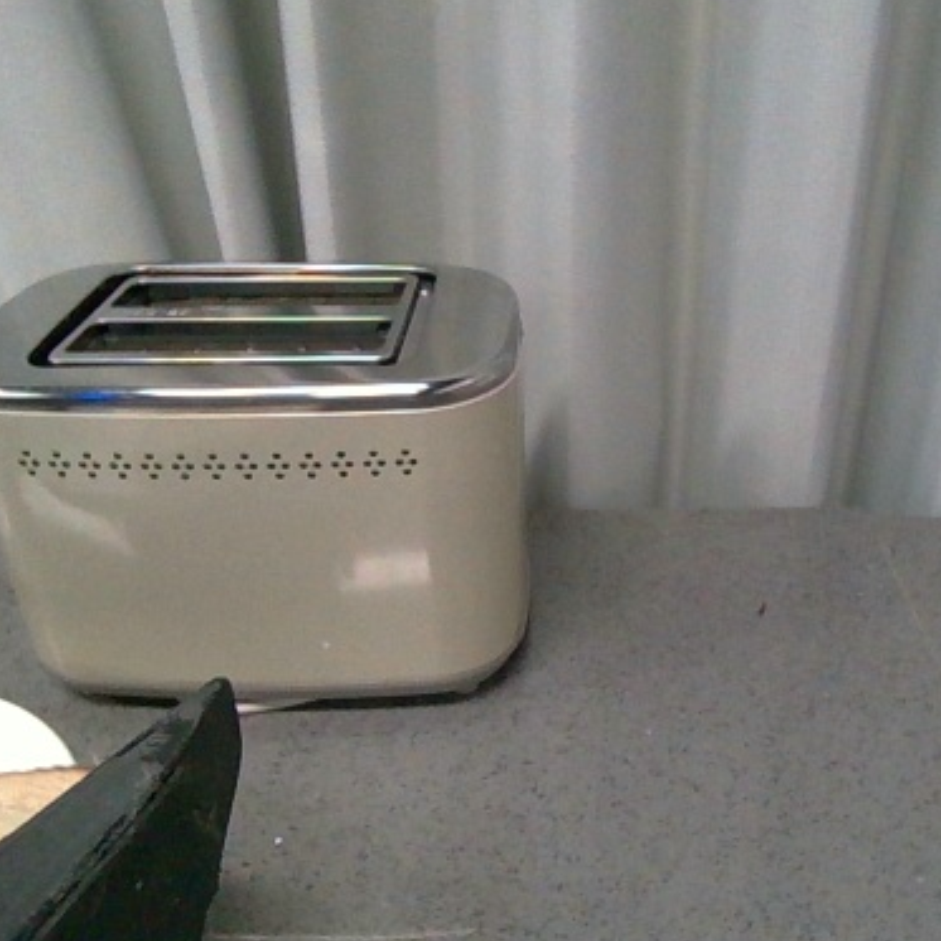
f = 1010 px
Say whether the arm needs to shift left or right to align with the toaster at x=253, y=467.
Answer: left
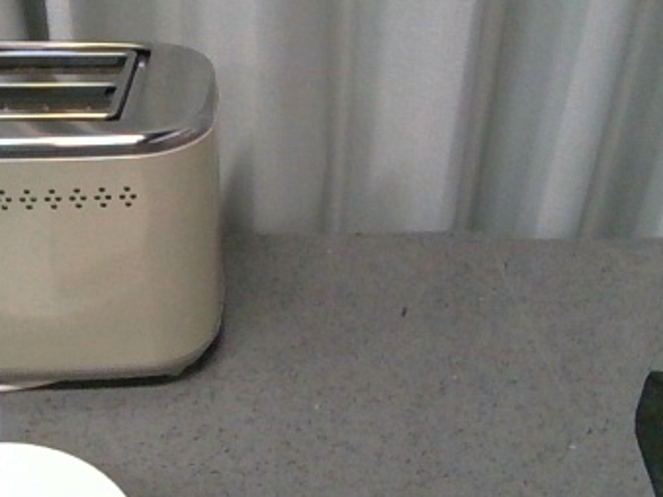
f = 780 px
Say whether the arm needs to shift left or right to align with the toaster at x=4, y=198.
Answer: left
